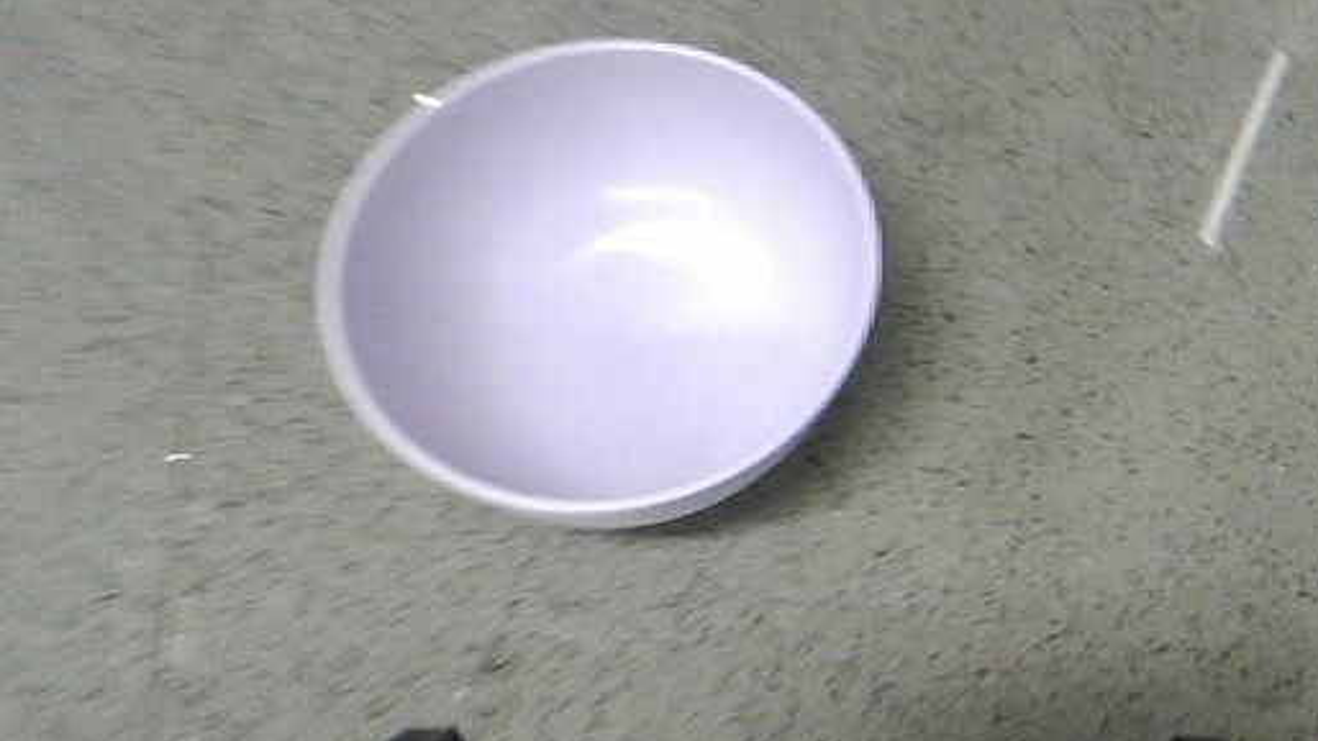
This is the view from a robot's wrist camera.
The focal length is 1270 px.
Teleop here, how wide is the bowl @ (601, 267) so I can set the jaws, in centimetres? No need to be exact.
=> 14 cm
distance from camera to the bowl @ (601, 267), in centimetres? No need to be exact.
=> 36 cm
